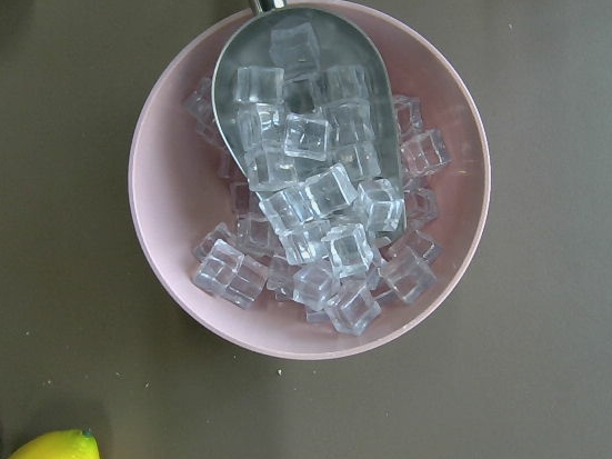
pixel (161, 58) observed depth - 39 centimeters
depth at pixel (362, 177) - 29 centimeters
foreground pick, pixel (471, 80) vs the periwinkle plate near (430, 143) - No periwinkle plate in this image
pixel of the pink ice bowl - (178, 262)
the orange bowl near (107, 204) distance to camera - Orange bowl not found
